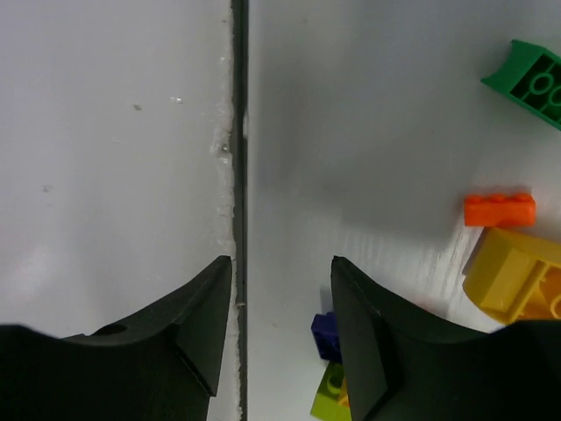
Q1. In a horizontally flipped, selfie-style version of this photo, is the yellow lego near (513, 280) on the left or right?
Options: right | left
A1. left

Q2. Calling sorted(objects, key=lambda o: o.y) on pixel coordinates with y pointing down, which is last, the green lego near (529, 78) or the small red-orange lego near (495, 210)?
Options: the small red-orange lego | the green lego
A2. the small red-orange lego

